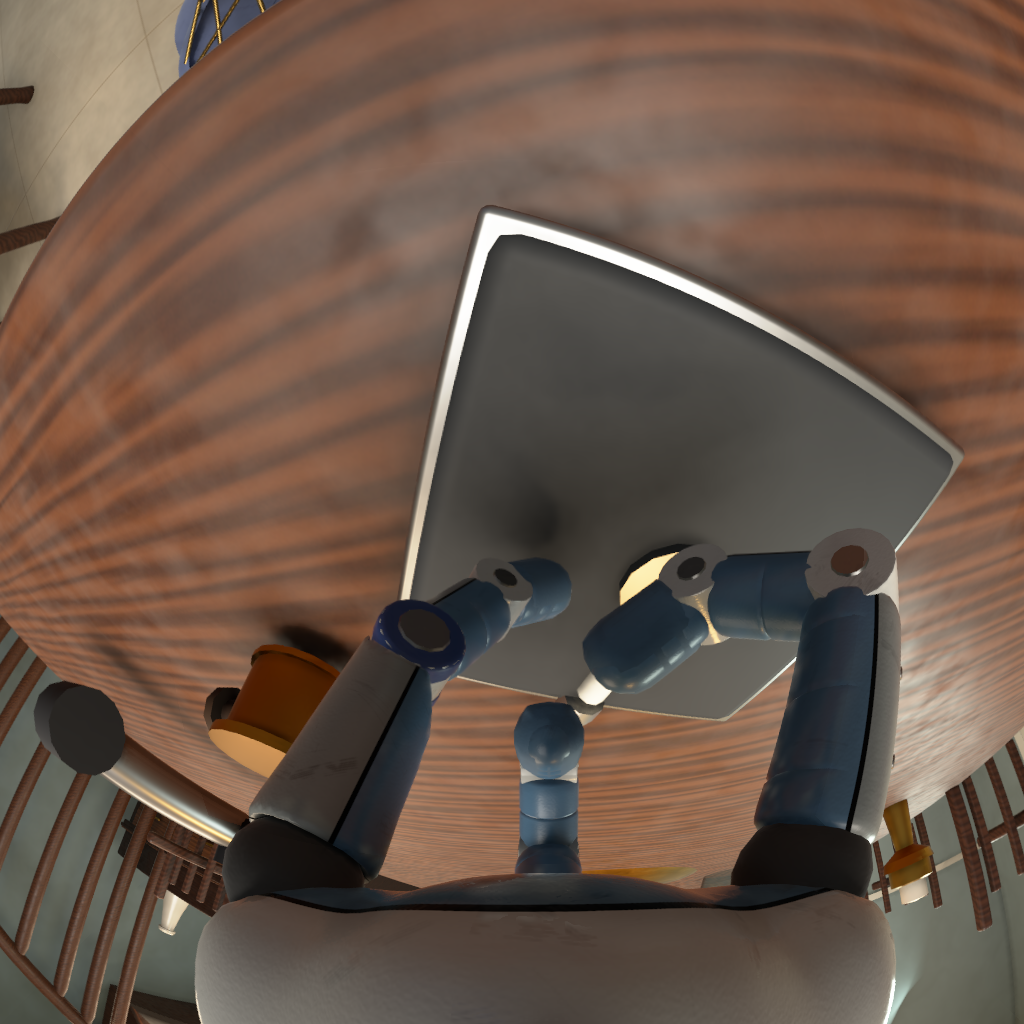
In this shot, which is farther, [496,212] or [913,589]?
[913,589]

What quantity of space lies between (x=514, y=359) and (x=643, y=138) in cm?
7.3

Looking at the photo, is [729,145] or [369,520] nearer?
[729,145]

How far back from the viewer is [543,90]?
81 mm

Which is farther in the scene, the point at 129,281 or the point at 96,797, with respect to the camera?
the point at 96,797

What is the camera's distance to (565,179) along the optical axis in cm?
9.7

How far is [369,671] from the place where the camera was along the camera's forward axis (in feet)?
0.224

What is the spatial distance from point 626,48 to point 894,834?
1086 mm

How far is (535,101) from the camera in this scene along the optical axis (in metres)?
0.083

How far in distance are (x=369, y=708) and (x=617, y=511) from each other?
0.094 meters

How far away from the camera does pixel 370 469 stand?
0.159m

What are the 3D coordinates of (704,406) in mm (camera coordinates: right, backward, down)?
(51, -110, -28)

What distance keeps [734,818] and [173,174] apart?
713 mm

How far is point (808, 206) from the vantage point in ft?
0.293

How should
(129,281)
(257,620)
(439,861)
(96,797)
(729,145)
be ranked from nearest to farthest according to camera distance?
(729,145) → (129,281) → (257,620) → (439,861) → (96,797)

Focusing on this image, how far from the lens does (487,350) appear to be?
107 millimetres

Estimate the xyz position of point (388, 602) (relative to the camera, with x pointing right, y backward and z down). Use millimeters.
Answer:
(-58, -202, 42)

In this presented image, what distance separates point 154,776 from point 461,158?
53.1 cm

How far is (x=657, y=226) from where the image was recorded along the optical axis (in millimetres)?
102

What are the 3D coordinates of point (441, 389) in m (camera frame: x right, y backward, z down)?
(-0.019, -0.117, -0.033)

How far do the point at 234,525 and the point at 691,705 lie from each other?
0.783 ft

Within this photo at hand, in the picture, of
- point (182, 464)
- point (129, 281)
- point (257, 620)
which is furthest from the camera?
point (257, 620)

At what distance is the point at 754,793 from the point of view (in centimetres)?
35.7
